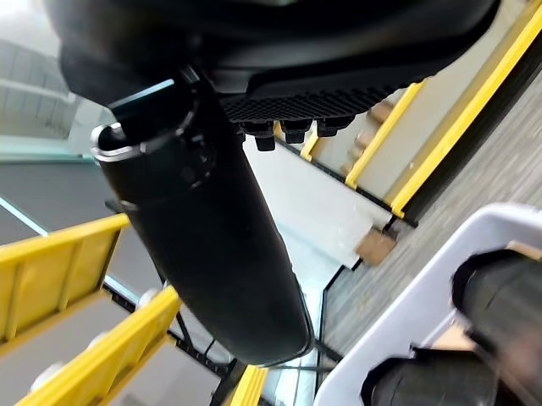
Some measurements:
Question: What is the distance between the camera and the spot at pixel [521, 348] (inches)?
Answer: Roughly 9.1 inches.

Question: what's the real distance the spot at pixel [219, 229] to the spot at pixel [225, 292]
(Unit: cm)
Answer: Roughly 2.3 centimetres.

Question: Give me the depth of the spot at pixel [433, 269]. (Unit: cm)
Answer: Roughly 46.4 centimetres.

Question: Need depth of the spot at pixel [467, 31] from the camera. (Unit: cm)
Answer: Roughly 5.0 centimetres.

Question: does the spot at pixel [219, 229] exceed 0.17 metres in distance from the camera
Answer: No.

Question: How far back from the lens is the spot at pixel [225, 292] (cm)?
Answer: Roughly 8.1 centimetres.

